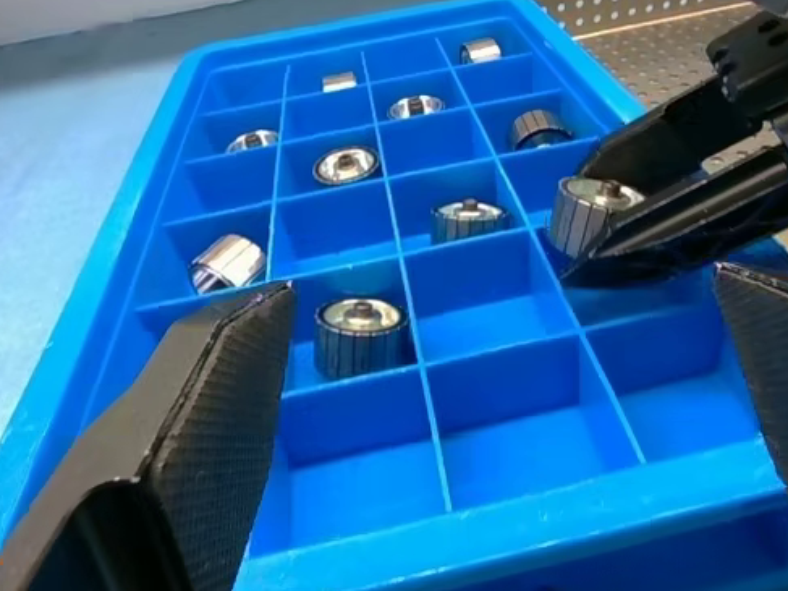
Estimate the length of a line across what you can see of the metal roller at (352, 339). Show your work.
Actual span ≈ 3.2 cm
Opposite edges: (316, 339), (406, 339)
Apparent span = 406 - 316 = 90 px
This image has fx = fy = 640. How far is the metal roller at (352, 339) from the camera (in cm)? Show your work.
Distance from the camera = focal length · actual span / apparent span = 640 · 3.2 / 90 = 22.8 cm
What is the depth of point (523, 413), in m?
0.22
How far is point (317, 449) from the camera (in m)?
0.21
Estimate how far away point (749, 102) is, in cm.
17.3
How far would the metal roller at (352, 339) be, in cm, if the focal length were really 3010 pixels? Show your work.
Distance from the camera = focal length · actual span / apparent span = 3010 · 3.2 / 90 = 107.0 cm
